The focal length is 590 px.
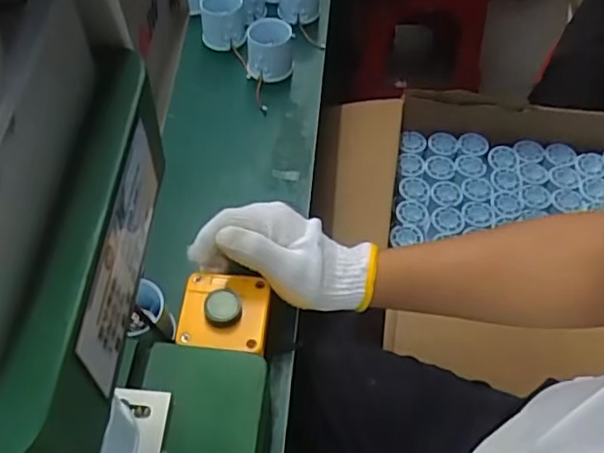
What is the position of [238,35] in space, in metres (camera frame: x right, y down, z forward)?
(-0.078, -0.237, 0.734)

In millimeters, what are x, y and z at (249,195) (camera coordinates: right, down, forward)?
(-56, -32, 628)

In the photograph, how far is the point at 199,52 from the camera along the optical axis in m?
0.750

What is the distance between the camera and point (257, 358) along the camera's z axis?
43.0 cm

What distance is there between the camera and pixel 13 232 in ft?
0.507

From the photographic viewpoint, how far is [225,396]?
41.6 cm

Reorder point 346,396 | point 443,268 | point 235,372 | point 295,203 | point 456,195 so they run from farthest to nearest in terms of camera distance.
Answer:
point 456,195, point 346,396, point 295,203, point 443,268, point 235,372

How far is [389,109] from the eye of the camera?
113.8 cm

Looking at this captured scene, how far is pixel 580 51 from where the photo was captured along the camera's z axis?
119.2 centimetres

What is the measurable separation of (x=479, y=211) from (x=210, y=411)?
2.572ft

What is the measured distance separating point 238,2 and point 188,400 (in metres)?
0.495

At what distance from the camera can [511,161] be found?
3.815ft

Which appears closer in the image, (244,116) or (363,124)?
(244,116)

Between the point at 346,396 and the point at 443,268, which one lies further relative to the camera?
the point at 346,396

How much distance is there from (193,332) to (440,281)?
208 millimetres

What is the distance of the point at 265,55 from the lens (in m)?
0.676

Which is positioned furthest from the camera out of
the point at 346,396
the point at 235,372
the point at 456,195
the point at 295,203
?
the point at 456,195

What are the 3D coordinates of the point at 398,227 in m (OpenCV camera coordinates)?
(0.171, 0.002, 1.060)

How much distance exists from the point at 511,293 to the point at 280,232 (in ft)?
0.641

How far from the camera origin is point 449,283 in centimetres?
50.1

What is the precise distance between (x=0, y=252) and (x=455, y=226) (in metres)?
0.979

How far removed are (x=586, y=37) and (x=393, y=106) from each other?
0.414 metres

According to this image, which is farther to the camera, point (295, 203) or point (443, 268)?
point (295, 203)
